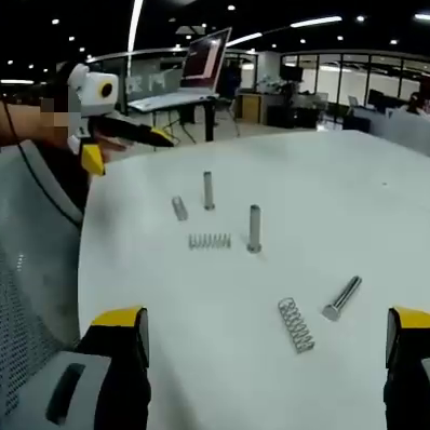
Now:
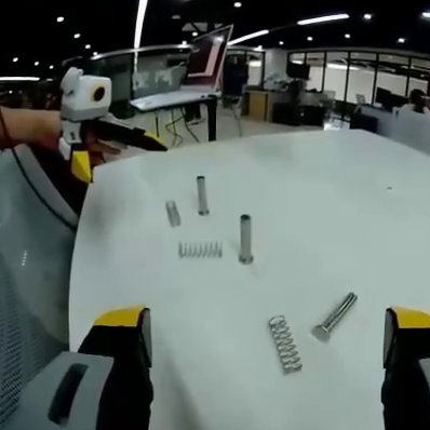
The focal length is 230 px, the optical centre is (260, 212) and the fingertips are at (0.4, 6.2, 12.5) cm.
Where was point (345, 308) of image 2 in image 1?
[351, 290]
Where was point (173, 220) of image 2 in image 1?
[180, 215]
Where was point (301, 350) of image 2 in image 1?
[312, 329]
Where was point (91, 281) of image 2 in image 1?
[100, 275]
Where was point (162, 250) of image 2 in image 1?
[171, 243]
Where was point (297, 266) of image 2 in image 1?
[302, 254]
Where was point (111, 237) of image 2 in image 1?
[118, 233]
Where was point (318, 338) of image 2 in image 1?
[328, 317]
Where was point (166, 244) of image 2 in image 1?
[175, 237]
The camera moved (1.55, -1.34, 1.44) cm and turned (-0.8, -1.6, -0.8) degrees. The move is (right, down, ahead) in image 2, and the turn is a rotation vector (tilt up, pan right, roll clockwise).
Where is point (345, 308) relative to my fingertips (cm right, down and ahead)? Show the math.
In image 1: (351, 290)
Lens distortion: too large to triangulate
Estimated depth: about 19.1 cm
Right of the camera: about 8.0 cm
Down from the camera: about 9.0 cm
From the fingertips = (right, down, depth) - fingertips = (8.0, 9.0, 19.1) - (0.4, 6.2, 12.5) = (7.6, 2.8, 6.6) cm
Is that point where the fingertips would close? no
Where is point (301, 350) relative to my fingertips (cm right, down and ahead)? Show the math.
In image 1: (312, 329)
Lens distortion: too large to triangulate
Estimated depth: about 16.4 cm
Right of the camera: about 3.4 cm
Down from the camera: about 11.5 cm
From the fingertips = (right, down, depth) - fingertips = (3.4, 11.5, 16.4) - (0.4, 6.2, 12.5) = (3.0, 5.3, 3.9) cm
Is that point where the fingertips would close? no
